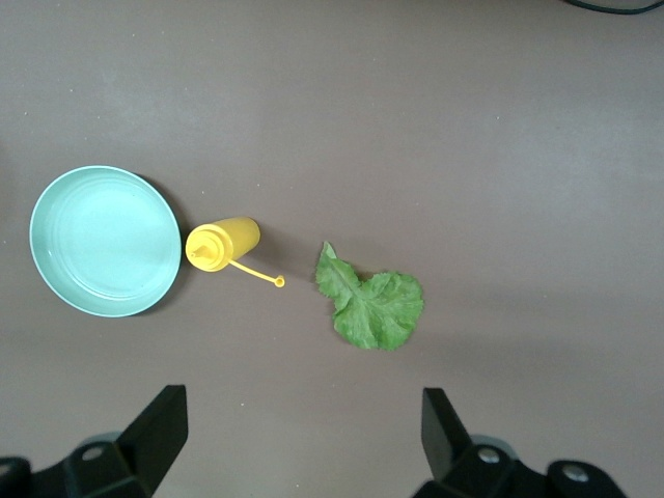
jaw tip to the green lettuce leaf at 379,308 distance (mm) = 381
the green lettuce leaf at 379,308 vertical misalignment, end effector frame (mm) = down 61
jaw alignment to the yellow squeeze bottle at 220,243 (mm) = left 97, up 41
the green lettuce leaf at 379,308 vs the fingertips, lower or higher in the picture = higher
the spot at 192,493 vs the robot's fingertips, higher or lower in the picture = lower
